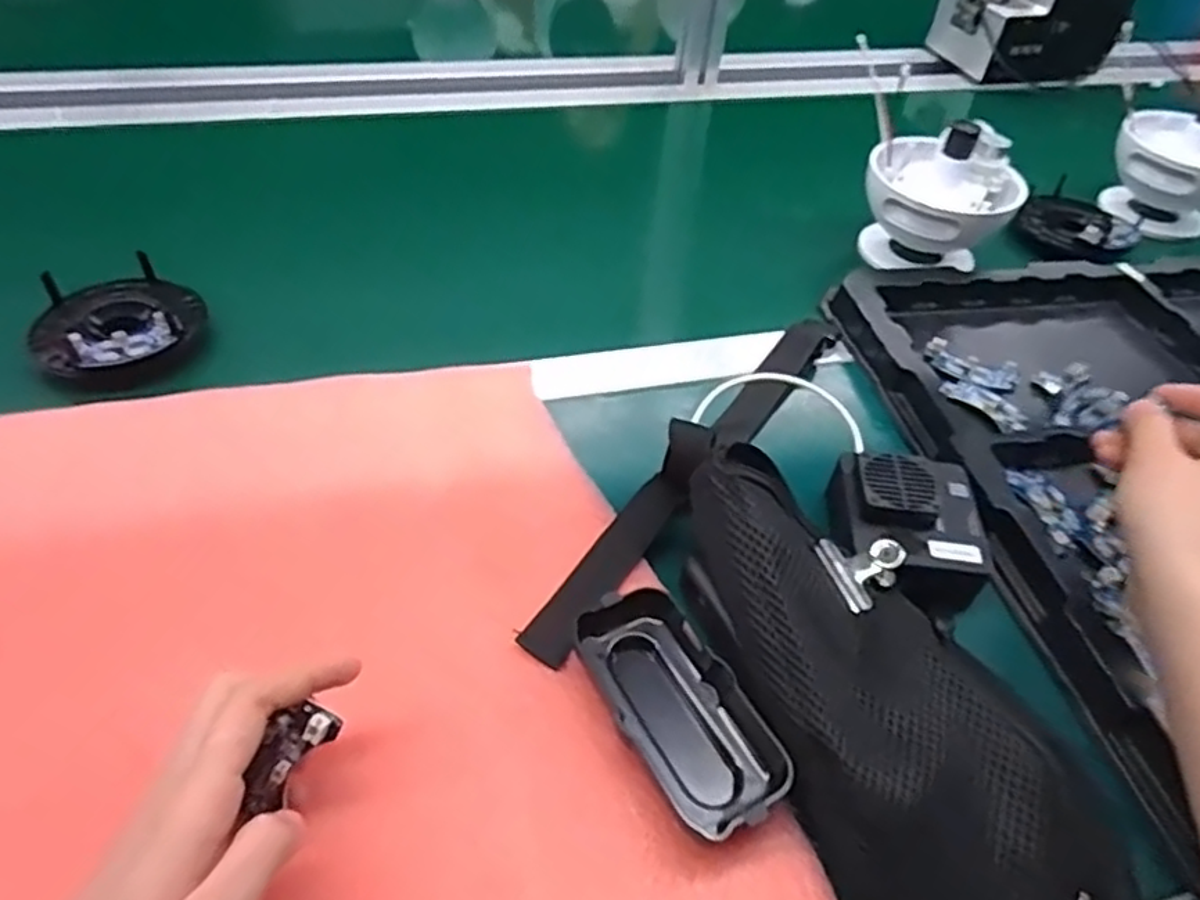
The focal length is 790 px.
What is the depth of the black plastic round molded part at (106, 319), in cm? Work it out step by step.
Edge pixels: (31, 325), (208, 325)
Physical span ≈ 11.5 cm
Span in the image = 208 - 31 = 177 px
Distance from the camera = focal length · physical span / span in the image = 790 · 11.5 / 177 = 51.3 cm
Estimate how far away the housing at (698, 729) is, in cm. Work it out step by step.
Edge pixels: (611, 602), (758, 822)
Physical span ≈ 11.6 cm
Span in the image = √((758 - 611)² + (822 - 602)²) = 265 px
Distance from the camera = focal length · physical span / span in the image = 790 · 11.6 / 265 = 34.6 cm
